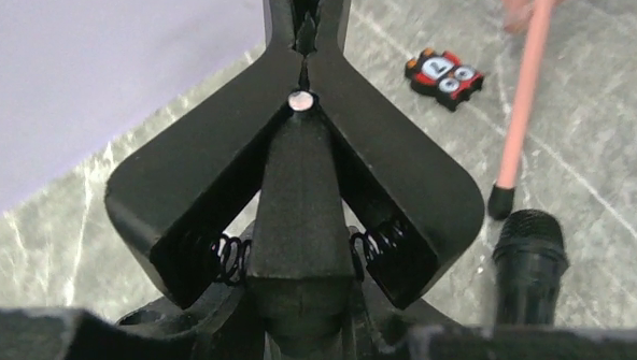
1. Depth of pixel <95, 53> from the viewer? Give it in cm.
I'd estimate 41.6 cm.
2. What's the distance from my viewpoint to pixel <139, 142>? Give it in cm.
The depth is 45.8 cm.
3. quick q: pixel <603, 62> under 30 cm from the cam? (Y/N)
N.
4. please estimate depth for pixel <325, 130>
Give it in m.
I'd estimate 0.107 m.
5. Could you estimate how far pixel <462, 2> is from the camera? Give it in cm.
Estimated at 55.0 cm.
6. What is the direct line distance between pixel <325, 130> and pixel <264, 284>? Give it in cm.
Just about 4.1 cm.
